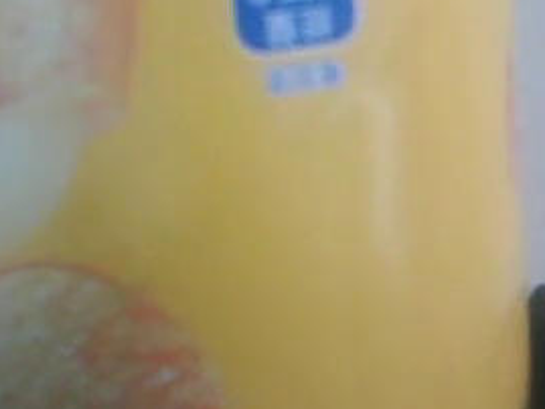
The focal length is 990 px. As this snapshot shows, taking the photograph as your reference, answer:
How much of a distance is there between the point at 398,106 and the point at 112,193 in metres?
0.027

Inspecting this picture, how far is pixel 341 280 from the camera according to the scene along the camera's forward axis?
0.090 meters

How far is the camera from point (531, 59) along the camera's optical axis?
185mm

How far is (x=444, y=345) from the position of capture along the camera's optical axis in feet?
0.317

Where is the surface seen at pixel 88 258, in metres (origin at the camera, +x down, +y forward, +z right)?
(0.005, 0.088, -0.016)

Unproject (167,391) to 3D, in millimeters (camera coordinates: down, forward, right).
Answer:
(17, 90, -10)

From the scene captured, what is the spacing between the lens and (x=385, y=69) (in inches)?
3.50

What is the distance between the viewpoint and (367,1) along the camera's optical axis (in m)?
0.087

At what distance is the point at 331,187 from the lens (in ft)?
0.290

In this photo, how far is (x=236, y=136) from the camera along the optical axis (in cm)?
8.6

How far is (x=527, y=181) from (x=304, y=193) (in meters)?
0.111

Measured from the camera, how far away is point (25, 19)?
0.279ft

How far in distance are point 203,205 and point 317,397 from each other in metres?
0.021

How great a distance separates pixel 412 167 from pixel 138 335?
0.029 metres

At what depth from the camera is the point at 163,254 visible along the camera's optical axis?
88 mm

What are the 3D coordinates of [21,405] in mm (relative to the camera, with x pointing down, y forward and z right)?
(19, 94, -24)
